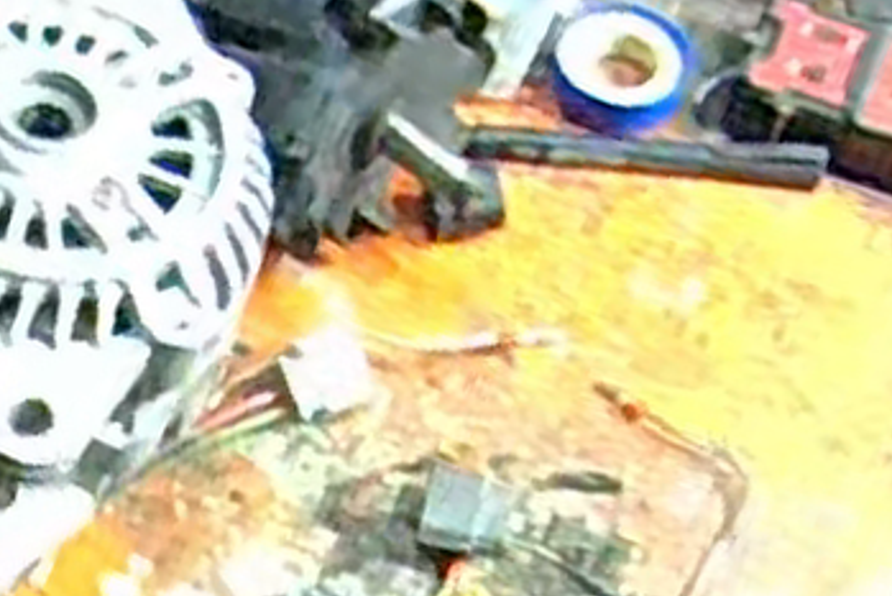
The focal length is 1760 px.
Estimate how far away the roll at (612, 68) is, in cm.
66.5
